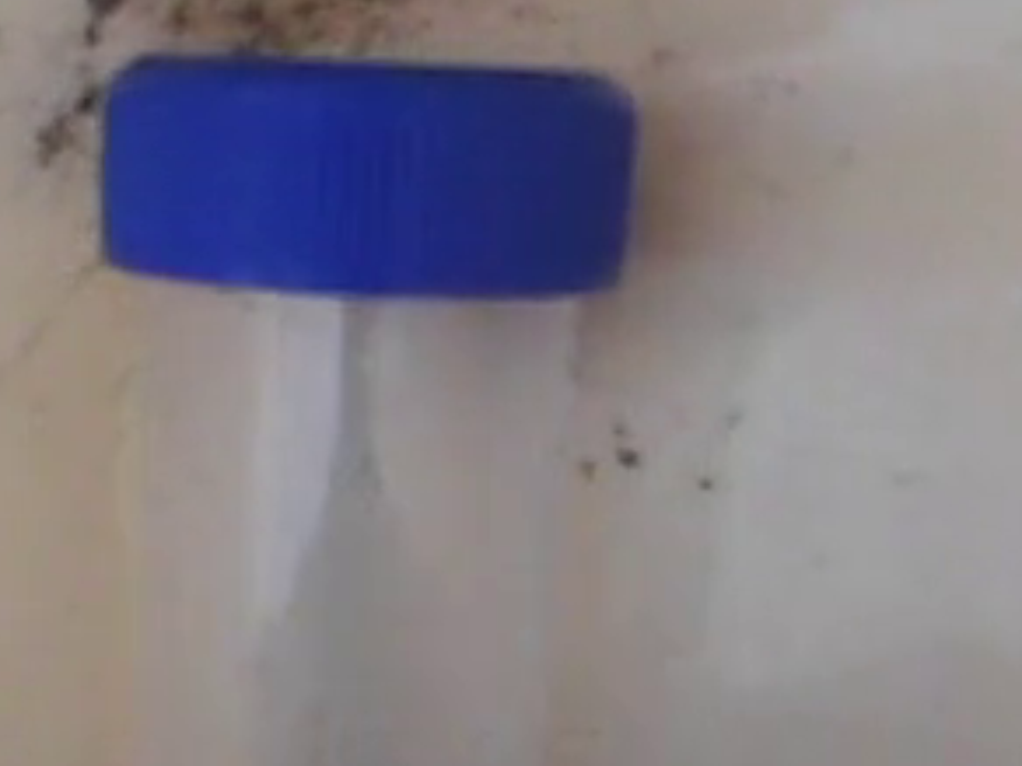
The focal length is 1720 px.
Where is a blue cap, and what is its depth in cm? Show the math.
Pixel: (341, 180)
Opposite edges: (364, 296), (373, 65)
Apparent span = sqrt((373 - 364)^2 + (296 - 65)^2) = 231 px
Actual span ≈ 1.2 cm
Depth = focal length * actual span / apparent span = 1720 * 1.2 / 231 = 8.9 cm
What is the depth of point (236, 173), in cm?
9.1
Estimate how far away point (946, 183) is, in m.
0.101
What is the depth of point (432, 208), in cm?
9.0
